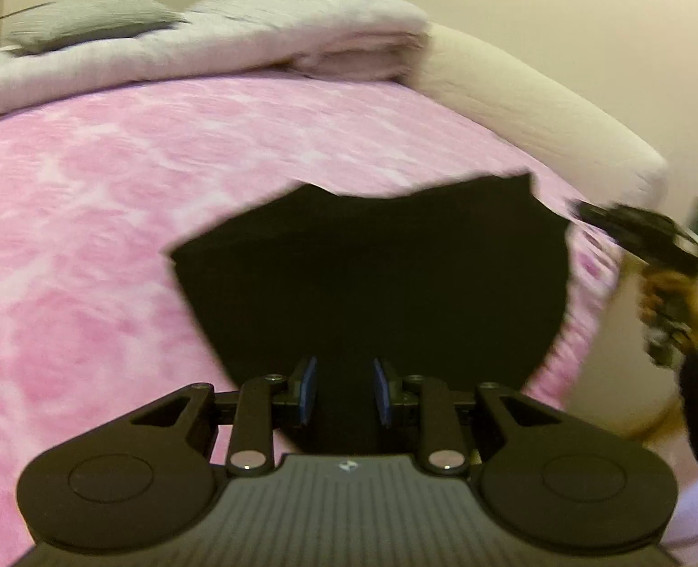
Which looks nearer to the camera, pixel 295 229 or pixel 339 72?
pixel 295 229

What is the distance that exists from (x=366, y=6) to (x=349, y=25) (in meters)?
0.094

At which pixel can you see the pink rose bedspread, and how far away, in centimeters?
[104, 228], 23.8 centimeters

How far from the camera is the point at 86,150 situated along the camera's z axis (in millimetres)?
312

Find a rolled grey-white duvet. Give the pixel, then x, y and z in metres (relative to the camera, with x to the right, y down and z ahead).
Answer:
[217, 51], at (-0.274, -0.483, 0.551)

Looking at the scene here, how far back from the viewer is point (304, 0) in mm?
640

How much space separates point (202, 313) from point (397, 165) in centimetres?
38.2

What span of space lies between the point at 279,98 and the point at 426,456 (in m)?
0.665

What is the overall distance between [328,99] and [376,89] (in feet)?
0.877

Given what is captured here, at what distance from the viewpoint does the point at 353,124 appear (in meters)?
0.568

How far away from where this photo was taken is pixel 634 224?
0.288 m

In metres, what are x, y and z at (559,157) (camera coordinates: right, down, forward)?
(0.567, -0.342, 0.748)

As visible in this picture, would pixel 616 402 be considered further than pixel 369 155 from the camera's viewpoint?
Yes

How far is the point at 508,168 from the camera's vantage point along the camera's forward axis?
0.648 metres

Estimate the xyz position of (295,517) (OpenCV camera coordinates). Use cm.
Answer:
(-0.9, 3.7, 4.5)

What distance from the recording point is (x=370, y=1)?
2.274 ft

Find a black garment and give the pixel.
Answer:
[372,282]

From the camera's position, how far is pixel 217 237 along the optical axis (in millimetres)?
226

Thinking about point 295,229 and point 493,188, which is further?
point 493,188

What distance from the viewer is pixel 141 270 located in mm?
216
